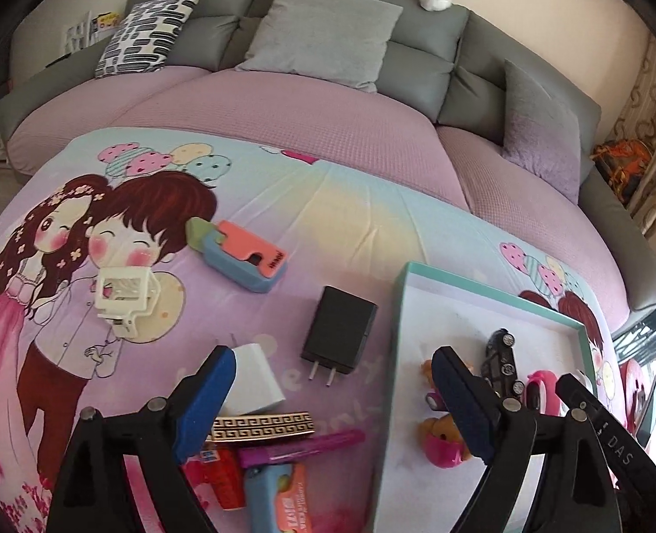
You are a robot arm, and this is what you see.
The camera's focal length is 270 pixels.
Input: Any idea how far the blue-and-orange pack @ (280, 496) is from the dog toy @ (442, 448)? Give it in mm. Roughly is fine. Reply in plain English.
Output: Somewhere around 102 mm.
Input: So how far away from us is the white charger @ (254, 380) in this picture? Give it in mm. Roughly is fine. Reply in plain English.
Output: Looks like 147 mm.
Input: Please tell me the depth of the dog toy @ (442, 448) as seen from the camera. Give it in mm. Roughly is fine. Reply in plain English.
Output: The camera is 130 mm from the dog toy @ (442, 448).
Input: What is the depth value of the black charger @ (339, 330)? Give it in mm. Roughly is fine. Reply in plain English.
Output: Somewhere near 179 mm.
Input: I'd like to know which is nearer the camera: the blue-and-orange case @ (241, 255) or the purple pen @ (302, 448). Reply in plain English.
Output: Going with the purple pen.
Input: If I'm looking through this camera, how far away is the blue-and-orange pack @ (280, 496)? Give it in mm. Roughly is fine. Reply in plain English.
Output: Maybe 105 mm.
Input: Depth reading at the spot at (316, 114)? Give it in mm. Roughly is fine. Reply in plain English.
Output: That's 456 mm.
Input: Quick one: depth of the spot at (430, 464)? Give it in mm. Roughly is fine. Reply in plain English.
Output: Around 146 mm.
